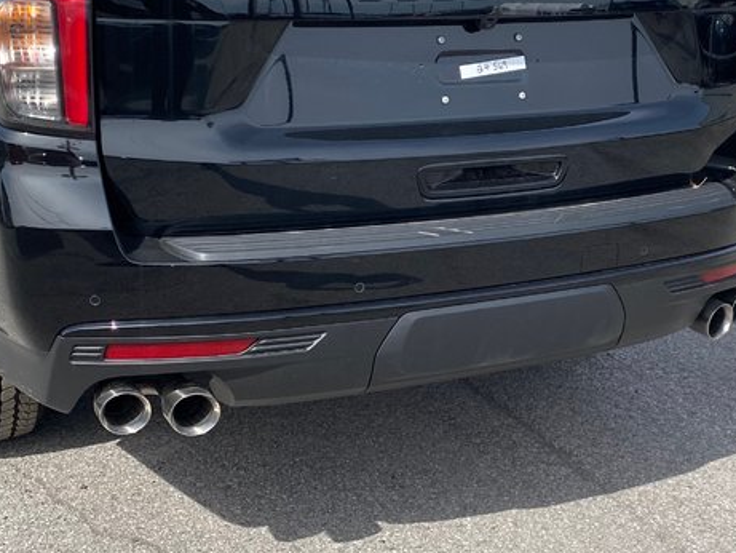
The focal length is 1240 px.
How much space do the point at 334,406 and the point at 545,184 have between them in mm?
1320

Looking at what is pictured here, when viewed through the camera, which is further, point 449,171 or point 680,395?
point 680,395

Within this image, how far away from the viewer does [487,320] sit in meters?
2.71

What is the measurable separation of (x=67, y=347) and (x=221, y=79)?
24.0 inches

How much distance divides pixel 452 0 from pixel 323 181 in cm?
48

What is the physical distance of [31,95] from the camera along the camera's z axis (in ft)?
7.96

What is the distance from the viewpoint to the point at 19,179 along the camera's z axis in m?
2.46

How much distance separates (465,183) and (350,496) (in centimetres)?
104

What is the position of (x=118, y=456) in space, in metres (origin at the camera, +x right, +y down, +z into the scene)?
(-0.69, 0.49, 3.59)

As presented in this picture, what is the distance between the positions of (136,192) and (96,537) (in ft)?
3.53

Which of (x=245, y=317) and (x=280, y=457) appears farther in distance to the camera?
(x=280, y=457)

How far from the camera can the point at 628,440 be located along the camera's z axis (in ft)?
12.0

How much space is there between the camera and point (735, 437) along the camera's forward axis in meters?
3.66

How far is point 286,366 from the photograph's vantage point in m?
2.63

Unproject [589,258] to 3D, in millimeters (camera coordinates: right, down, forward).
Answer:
(503, -41, 2789)

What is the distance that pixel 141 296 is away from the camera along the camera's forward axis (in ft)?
8.18

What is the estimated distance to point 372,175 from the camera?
102 inches

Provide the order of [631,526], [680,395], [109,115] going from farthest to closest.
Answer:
[680,395] > [631,526] > [109,115]

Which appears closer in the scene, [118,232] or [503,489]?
[118,232]

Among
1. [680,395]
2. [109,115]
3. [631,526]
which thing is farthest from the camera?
[680,395]

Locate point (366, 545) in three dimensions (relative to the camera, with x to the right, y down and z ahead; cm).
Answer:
(0, 65, 312)

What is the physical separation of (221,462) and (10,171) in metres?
1.31

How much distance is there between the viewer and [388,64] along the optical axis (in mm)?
2569
